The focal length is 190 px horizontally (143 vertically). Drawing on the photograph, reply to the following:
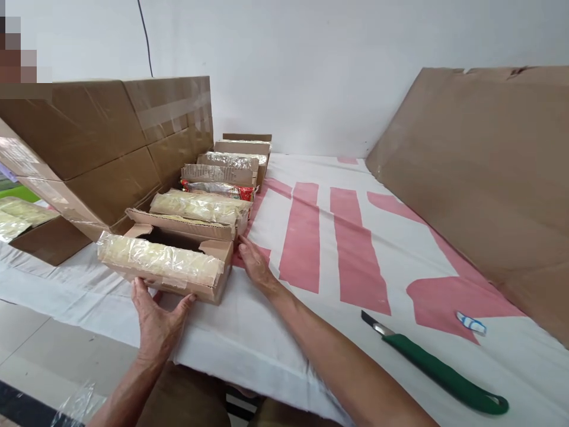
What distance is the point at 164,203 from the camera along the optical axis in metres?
0.367

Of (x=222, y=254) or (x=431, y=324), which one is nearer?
(x=222, y=254)

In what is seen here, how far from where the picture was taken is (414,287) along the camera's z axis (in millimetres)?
492

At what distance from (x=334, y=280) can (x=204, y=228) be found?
1.094 feet

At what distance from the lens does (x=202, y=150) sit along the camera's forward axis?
0.634 meters

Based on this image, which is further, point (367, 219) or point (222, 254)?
point (367, 219)

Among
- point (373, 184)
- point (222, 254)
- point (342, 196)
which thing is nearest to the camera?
point (222, 254)

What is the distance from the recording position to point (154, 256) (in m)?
0.245

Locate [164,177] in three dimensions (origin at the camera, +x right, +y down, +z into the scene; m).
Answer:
(-0.323, -0.135, 0.445)

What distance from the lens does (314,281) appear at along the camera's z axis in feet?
1.471

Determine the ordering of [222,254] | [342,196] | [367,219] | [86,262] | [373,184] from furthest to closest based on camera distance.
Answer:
[373,184], [342,196], [367,219], [86,262], [222,254]

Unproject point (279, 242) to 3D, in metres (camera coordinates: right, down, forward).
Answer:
(-0.016, 0.105, 0.523)

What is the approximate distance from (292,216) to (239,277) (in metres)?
0.301

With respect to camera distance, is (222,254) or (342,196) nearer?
(222,254)

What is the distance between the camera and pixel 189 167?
1.531 ft

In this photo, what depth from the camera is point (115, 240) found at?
0.242m

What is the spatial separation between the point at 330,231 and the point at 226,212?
33.7cm

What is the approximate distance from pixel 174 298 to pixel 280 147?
40.06 inches

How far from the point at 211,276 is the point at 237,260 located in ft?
0.613

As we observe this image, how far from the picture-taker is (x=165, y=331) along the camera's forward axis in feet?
0.784

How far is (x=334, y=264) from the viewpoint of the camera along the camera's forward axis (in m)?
0.501

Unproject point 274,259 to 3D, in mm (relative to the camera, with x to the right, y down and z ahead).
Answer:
(-27, 149, 471)

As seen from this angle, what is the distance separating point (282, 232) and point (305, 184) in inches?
13.18
